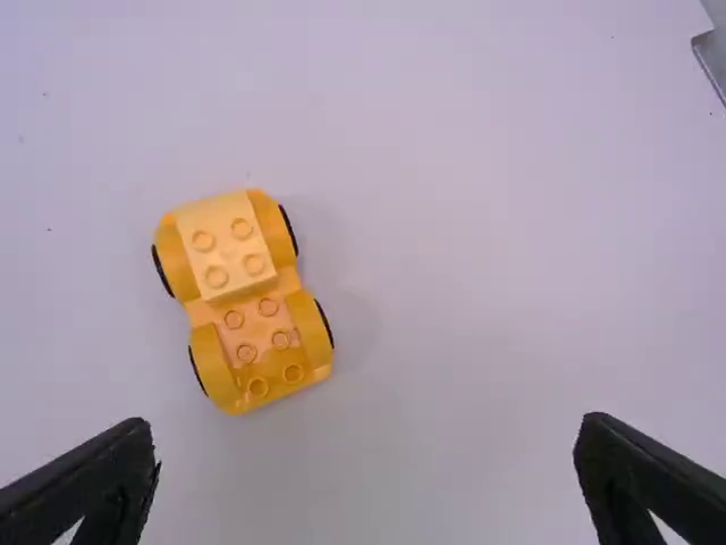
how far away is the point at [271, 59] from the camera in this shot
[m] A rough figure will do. It's roughly 0.24m from the lens.
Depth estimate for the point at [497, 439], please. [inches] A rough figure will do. Maybe 9in.
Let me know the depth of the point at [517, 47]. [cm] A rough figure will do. Roughly 28cm from the viewpoint.
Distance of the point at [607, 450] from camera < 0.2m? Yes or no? yes
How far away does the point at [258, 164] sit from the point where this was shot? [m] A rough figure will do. The depth is 0.23m.
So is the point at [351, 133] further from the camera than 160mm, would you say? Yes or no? yes
